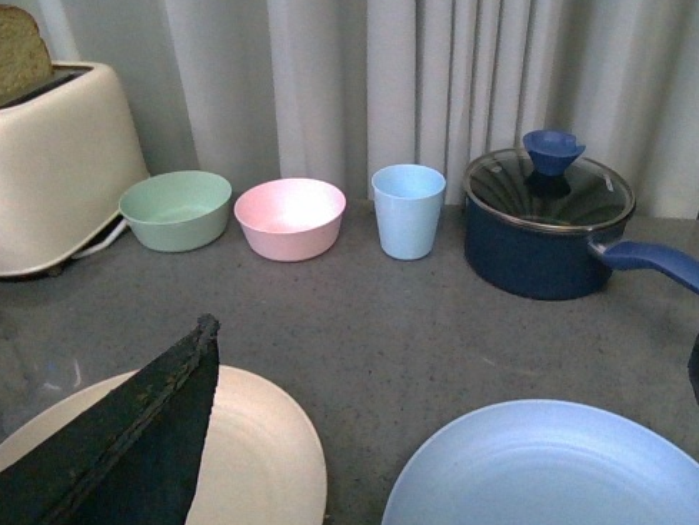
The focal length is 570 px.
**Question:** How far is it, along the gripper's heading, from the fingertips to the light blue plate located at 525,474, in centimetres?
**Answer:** 16.5 centimetres

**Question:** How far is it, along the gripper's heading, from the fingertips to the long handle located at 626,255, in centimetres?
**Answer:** 33.5 centimetres

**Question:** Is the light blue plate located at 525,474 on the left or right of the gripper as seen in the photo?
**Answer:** right

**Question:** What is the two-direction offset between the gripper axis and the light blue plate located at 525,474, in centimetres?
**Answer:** 7.3 centimetres right; 26.8 centimetres down

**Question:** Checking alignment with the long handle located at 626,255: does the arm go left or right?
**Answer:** right

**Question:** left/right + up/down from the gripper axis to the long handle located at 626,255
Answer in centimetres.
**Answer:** 18.5 centimetres right; 20.7 centimetres down

